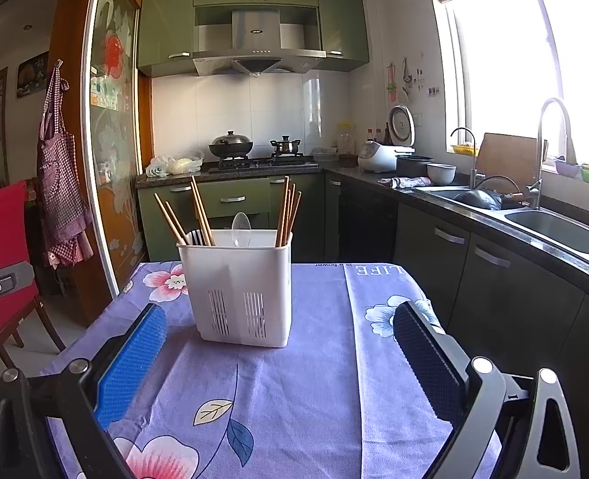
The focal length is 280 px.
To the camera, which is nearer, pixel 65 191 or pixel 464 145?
pixel 65 191

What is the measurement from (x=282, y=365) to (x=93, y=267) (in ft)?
4.27

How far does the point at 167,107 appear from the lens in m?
1.92

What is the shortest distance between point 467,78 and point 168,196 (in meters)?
1.98

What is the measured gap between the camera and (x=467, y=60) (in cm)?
113.6

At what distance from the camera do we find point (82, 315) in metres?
1.45

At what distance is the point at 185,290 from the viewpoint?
1.708 feet

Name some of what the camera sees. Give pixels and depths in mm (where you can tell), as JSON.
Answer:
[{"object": "sink", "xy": [560, 235]}, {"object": "pale spoon", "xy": [241, 228], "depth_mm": 372}, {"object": "caddy", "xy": [240, 294], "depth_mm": 341}]

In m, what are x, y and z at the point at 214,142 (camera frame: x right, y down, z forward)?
(-0.561, -0.688, 1.837)

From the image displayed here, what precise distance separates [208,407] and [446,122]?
1.67m

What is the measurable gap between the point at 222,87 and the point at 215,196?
1040 mm

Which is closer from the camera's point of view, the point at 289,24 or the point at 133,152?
the point at 133,152

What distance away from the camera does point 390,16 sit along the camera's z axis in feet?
4.80

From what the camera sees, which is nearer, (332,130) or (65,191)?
(65,191)

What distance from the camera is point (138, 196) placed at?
5.518ft

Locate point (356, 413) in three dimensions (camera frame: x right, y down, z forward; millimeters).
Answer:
(72, 193, 263)

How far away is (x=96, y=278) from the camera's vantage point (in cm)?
118.4

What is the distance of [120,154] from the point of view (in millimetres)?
1377
